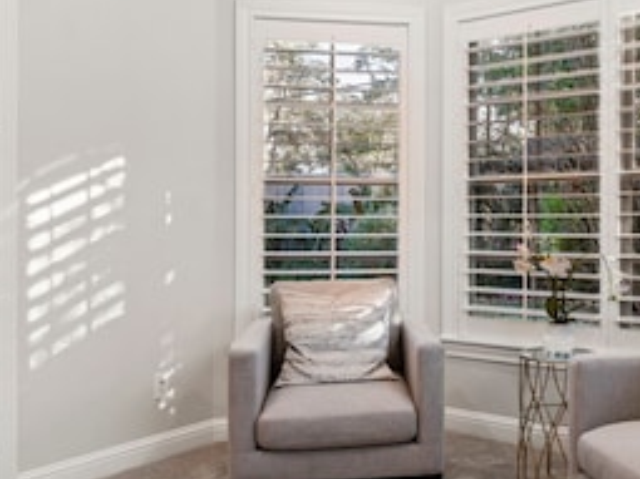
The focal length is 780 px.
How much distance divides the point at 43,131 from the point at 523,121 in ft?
6.97

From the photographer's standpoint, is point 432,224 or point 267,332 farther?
point 432,224

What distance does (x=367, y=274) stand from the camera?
4042mm

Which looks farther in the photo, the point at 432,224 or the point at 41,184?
the point at 432,224

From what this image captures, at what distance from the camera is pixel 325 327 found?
3.39 meters

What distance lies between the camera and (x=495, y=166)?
3.83 meters

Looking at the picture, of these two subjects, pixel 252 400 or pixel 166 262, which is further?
pixel 166 262

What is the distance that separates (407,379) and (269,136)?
1517 mm

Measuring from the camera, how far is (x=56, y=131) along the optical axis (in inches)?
135

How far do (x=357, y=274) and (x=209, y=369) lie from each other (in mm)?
872

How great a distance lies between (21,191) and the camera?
3.32 metres

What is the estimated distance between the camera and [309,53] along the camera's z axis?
4.02 metres

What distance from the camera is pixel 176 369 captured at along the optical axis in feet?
12.9

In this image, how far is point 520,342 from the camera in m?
3.78

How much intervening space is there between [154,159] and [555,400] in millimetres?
2182

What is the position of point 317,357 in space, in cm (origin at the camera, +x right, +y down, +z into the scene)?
(1, 49, 334)

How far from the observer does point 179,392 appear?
3.94 m

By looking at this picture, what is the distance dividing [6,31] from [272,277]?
5.29 ft

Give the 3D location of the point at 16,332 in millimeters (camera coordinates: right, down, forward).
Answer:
(-1159, 360, 3330)

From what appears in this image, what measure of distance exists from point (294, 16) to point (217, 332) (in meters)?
1.64

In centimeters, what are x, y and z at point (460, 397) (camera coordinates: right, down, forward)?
(74, 82, 402)
